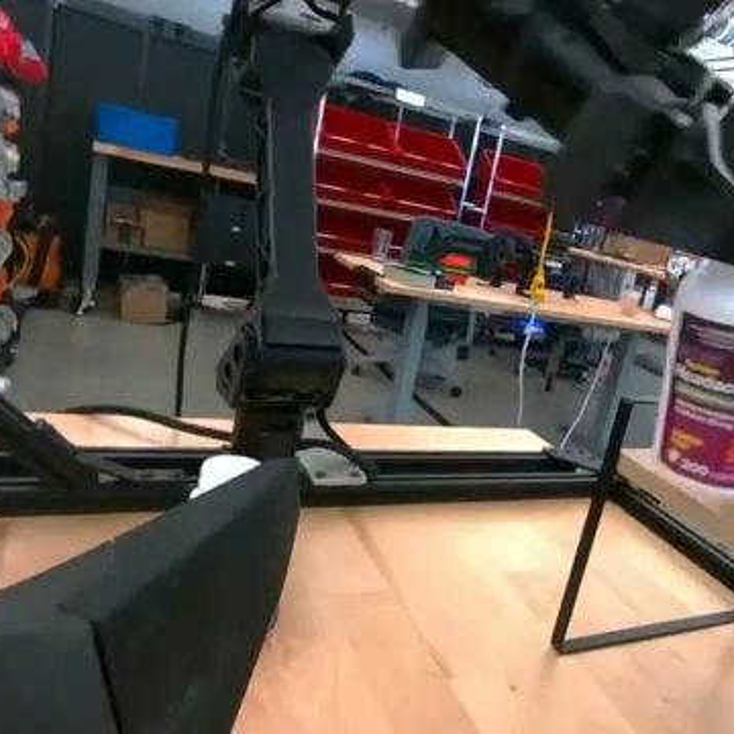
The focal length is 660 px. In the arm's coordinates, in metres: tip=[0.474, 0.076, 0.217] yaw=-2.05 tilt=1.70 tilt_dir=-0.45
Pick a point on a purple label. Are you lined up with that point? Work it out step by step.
Purple label: pixel (728, 410)
Where the gripper would land if it went straight down: below the image
Gap right in the image ≈ 0.134 m
Gap up in the image ≈ 0.223 m
Image right, in the arm's axes = (cos(yaw), sin(yaw)) = (cos(-2.05), sin(-2.05)) = (-0.461, -0.887)
Image up, in the arm's axes = (-sin(yaw), cos(yaw)) = (0.887, -0.461)
Move = gap right * image right + gap up * image up = 0.134 * (-0.461, -0.887) + 0.223 * (0.887, -0.461) = (0.136, -0.222) m
New position = tip + move = (0.474, 0.076) + (0.136, -0.222) = (0.610, -0.146) m
Distance to move = sqrt(0.136^2 + (-0.222)^2) = 0.260 m
Lined up (within 0.02 m)? 0.260 >= 0.02, so no
